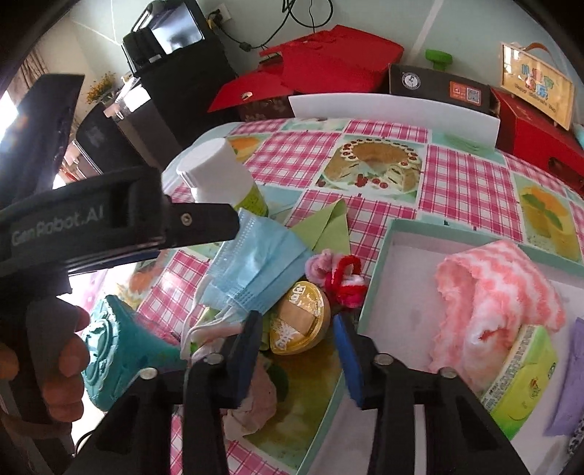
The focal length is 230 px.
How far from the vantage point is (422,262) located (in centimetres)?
15.4

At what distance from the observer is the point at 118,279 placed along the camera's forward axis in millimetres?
257

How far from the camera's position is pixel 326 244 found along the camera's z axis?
0.194m

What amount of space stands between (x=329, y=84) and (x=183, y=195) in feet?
1.071

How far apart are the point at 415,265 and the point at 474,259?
53mm

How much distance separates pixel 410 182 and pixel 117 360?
0.961ft

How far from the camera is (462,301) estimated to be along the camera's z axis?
0.112m

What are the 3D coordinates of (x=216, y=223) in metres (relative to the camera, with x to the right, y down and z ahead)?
(-0.036, -0.016, 0.096)

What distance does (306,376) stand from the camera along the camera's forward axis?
5.55 inches

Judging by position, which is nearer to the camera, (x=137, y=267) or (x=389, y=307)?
(x=389, y=307)

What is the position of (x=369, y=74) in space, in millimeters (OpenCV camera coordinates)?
(122, -304, 265)

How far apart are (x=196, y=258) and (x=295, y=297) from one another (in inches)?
5.73

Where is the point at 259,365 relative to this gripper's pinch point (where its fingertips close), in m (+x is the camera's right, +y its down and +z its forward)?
(-0.024, 0.031, -0.001)

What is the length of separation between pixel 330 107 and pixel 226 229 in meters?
0.378

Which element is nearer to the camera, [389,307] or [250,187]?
[389,307]

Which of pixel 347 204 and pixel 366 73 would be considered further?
pixel 366 73

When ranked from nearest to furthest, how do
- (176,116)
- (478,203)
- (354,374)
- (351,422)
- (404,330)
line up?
1. (354,374)
2. (351,422)
3. (404,330)
4. (478,203)
5. (176,116)

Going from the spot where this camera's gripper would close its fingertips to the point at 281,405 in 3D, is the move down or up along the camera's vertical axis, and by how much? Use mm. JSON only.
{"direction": "down", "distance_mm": 67}

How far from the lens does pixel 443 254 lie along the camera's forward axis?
0.495 ft

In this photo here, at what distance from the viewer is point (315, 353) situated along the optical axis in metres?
0.148

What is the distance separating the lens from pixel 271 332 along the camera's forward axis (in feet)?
0.478

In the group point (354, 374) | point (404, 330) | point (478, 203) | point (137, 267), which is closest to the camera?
point (354, 374)

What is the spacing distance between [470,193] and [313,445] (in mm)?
258

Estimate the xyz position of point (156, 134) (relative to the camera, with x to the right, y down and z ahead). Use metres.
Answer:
(-0.484, -0.428, 0.583)

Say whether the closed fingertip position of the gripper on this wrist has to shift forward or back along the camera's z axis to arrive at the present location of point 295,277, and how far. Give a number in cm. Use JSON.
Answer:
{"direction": "forward", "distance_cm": 2.9}

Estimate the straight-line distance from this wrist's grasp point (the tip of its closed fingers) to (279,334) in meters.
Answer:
0.020

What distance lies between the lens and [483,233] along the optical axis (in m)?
0.150
